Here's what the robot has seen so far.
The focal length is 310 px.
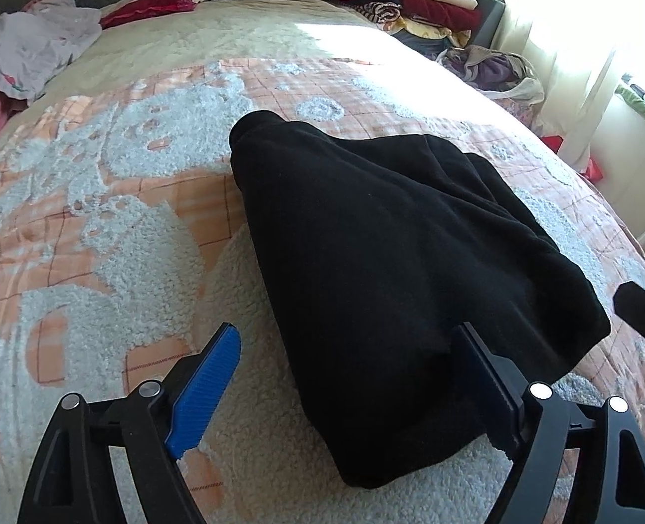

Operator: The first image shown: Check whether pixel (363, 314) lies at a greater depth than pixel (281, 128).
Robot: No
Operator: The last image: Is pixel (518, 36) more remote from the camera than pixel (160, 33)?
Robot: Yes
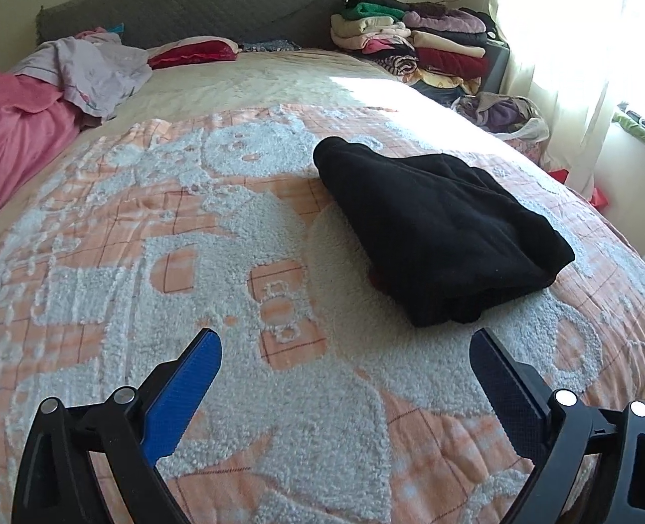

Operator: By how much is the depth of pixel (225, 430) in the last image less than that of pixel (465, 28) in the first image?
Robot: 40.5 in
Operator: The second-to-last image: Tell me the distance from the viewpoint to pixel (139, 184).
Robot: 9.3 in
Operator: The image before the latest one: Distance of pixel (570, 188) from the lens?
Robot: 13.0 in
